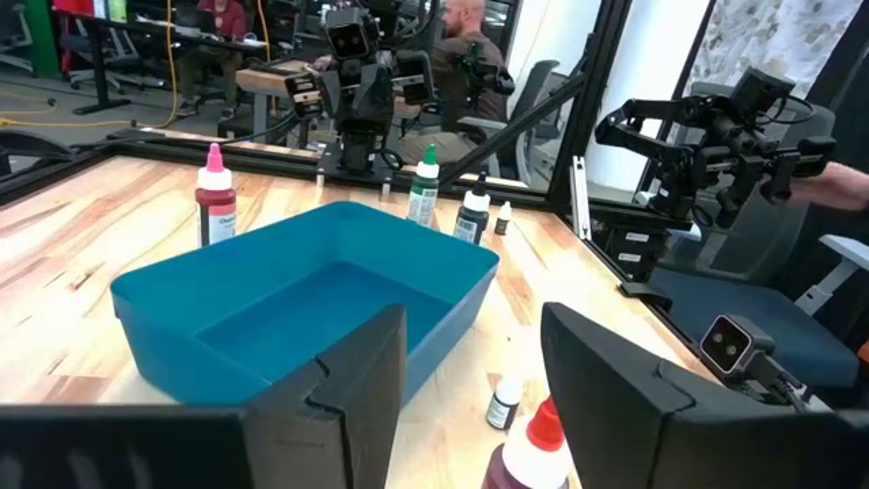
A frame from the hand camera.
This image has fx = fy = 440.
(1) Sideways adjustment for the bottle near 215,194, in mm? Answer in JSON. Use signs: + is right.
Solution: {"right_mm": -202}
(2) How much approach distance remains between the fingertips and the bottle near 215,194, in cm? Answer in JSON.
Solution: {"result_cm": 27.1}
